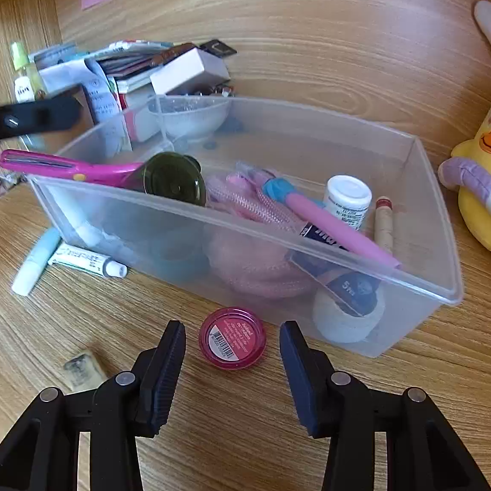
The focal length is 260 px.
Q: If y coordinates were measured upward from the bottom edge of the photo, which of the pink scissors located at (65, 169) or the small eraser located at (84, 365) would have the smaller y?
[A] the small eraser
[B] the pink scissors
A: A
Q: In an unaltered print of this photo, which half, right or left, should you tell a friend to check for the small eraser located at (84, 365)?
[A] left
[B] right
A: A
